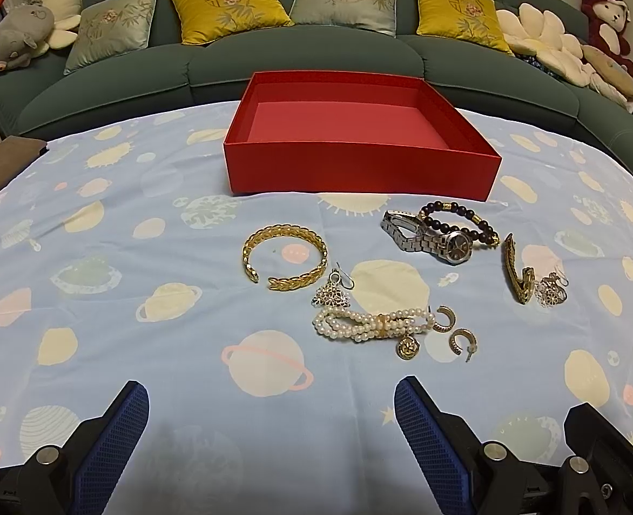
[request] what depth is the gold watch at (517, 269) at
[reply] 23.2 cm
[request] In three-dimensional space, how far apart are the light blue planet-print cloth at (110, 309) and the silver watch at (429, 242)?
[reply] 23.0 cm
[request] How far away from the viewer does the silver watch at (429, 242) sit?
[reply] 23.6 cm
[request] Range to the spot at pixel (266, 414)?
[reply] 15.5 cm
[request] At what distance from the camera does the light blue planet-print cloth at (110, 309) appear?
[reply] 19.5 cm
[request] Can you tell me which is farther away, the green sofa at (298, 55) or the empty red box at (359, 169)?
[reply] the green sofa
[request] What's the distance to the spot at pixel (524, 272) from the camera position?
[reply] 22.3 cm
